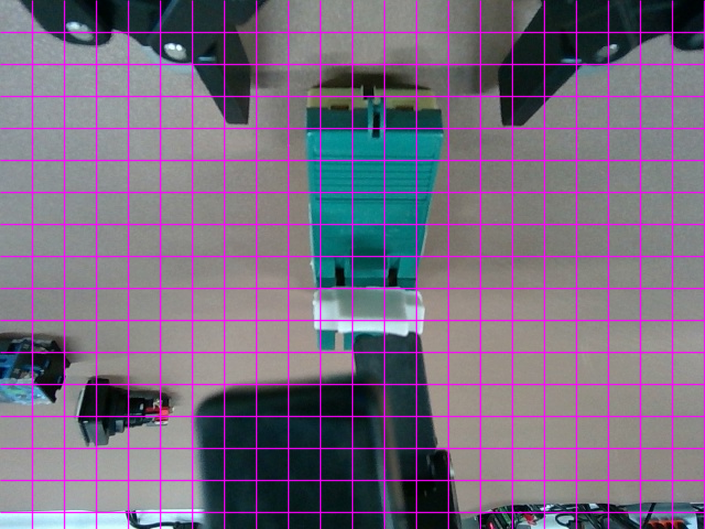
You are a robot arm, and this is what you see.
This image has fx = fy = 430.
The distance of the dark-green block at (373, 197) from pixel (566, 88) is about seventy-nine millimetres.
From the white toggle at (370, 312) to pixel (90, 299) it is one hundred seventy-seven millimetres.
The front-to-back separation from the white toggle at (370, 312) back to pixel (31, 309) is eighty-eight millimetres.
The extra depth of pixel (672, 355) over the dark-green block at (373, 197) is one hundred forty-four millimetres.
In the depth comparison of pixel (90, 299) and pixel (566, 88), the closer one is pixel (566, 88).
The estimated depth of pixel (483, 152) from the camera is one hundred seventy millimetres.
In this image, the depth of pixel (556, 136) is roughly one hundred sixty-four millimetres.
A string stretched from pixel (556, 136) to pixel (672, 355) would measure two hundred twenty-five millimetres.
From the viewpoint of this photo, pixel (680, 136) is one hundred sixty-four millimetres away.
